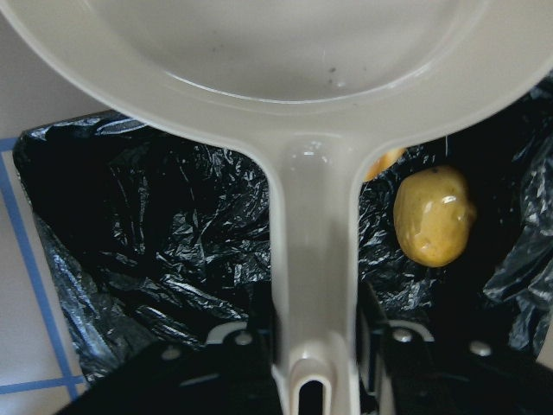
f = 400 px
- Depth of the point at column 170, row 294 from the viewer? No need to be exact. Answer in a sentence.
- The estimated depth of the point at column 170, row 294 from the camera is 324 millimetres.
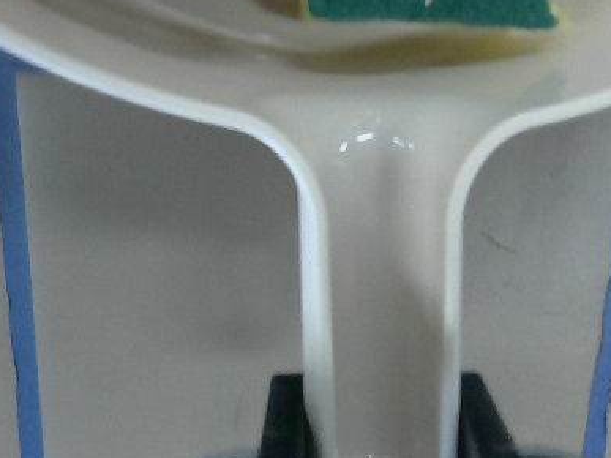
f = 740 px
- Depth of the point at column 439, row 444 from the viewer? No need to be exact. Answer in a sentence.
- The estimated depth of the point at column 439, row 444 from the camera is 137 millimetres.
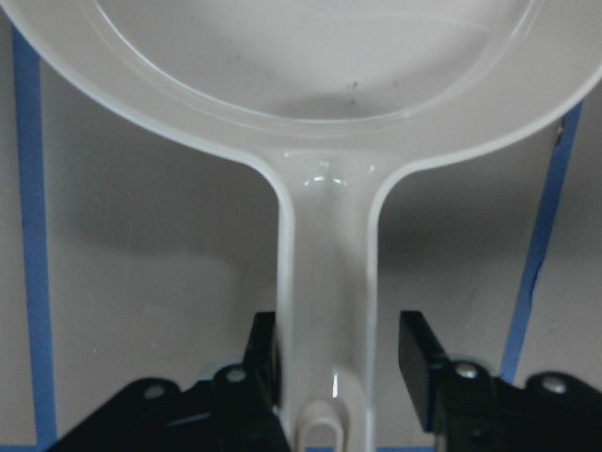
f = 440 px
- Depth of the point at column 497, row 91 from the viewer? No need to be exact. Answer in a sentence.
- The estimated depth of the point at column 497, row 91 from the camera is 176 millimetres.
